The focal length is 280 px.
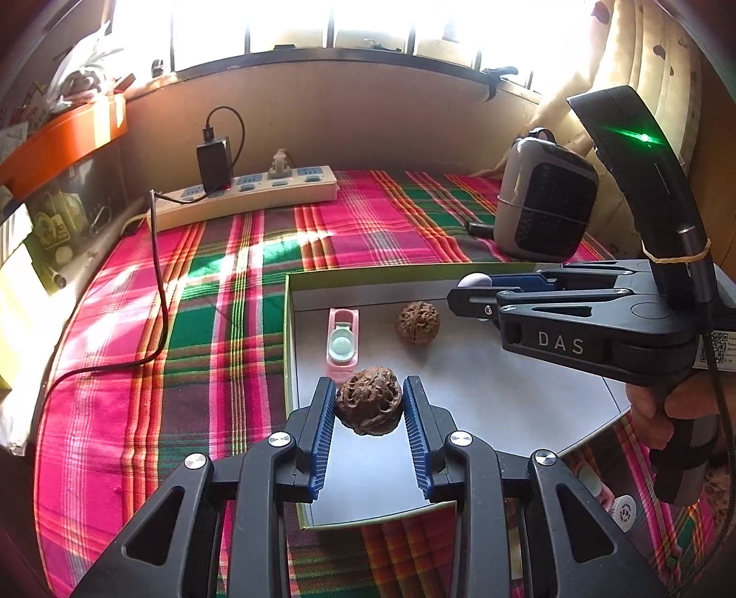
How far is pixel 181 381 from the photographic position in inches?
6.05

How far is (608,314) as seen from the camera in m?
0.078

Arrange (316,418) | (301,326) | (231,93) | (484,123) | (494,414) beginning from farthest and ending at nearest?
(484,123) > (231,93) > (301,326) > (494,414) > (316,418)

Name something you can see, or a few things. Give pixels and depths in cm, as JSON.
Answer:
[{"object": "pale green cap", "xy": [343, 345], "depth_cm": 15.6}, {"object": "dark walnut", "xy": [369, 405], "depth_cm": 10.5}, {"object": "little grey heater", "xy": [545, 203], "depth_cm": 22.7}, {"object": "power strip", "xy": [258, 193], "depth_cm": 30.0}, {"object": "plaid cloth", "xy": [207, 285], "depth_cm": 21.6}, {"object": "green-rimmed box", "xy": [288, 350], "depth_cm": 14.3}]

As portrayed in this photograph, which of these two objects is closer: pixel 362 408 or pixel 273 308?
pixel 362 408

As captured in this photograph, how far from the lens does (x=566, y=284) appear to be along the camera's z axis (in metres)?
0.148

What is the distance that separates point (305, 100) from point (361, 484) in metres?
0.511

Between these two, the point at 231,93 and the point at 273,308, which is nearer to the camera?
the point at 273,308

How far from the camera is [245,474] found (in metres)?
0.062

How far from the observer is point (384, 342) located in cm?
18.8

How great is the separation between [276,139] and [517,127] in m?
0.479

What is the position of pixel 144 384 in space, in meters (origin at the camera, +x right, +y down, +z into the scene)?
(-0.155, 0.050, 0.146)

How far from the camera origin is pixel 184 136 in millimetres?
342

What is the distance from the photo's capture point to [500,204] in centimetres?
25.5

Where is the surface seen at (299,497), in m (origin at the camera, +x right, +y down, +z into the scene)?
(-0.019, 0.051, 0.066)

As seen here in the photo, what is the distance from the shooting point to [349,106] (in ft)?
1.277

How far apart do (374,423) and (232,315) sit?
0.144m

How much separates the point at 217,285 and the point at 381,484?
7.77 inches
